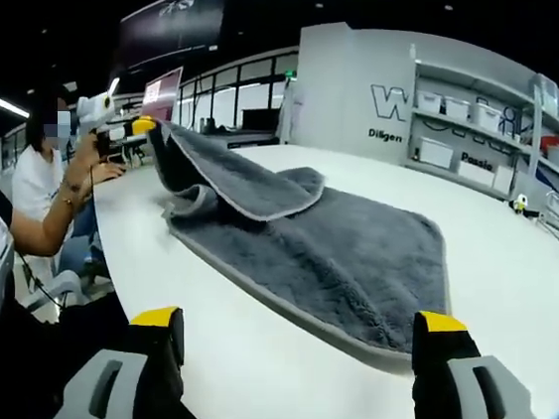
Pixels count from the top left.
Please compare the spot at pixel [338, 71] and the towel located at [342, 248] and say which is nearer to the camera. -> towel located at [342, 248]
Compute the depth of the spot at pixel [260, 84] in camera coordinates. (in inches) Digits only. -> 151.0
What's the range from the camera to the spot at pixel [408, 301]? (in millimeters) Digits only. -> 149
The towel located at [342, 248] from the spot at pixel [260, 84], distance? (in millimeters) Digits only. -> 4508
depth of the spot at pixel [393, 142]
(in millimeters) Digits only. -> 2335
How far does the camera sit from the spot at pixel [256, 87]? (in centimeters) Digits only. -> 391.6
